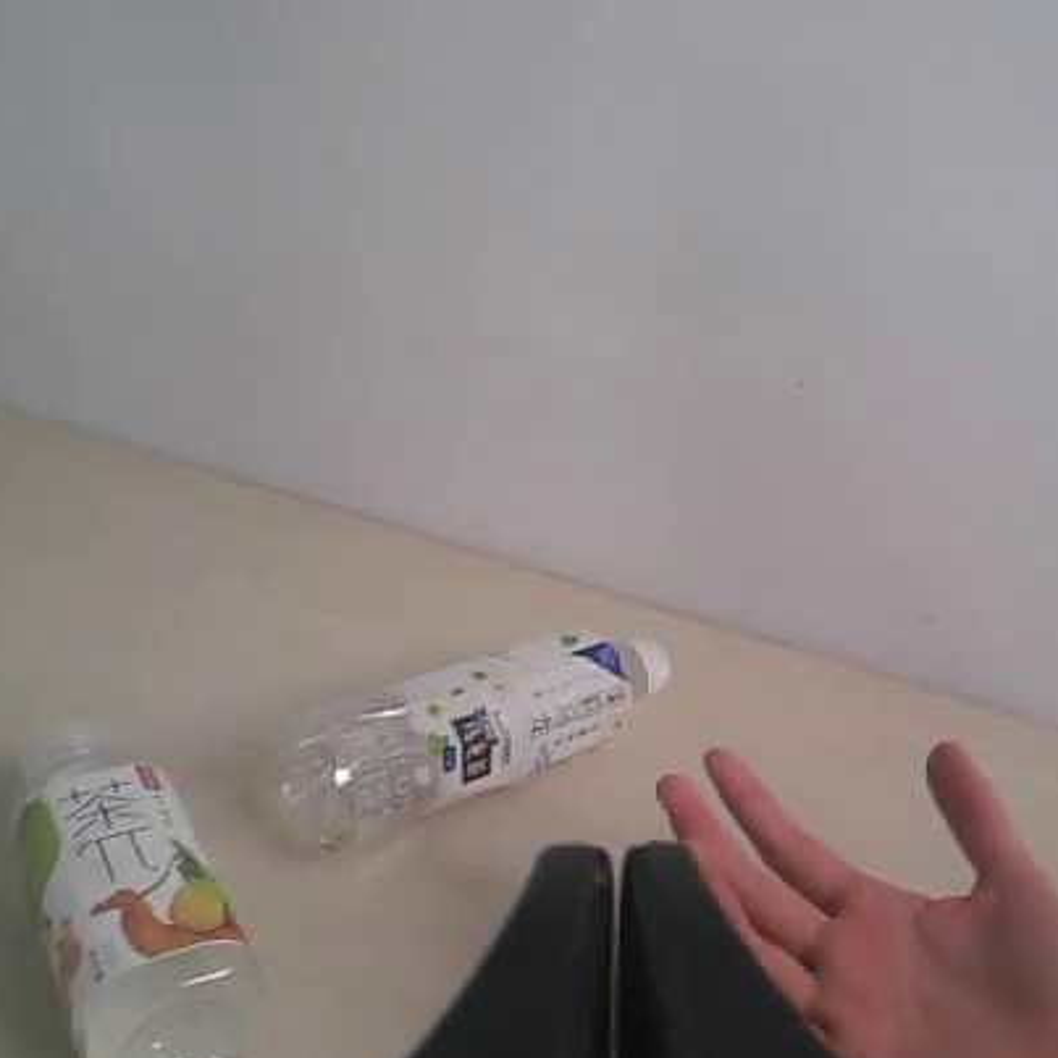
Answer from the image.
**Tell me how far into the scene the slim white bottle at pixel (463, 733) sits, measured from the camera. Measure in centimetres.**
58.4 centimetres

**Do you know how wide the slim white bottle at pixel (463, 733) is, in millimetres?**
61 millimetres

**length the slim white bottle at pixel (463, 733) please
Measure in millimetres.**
215 millimetres

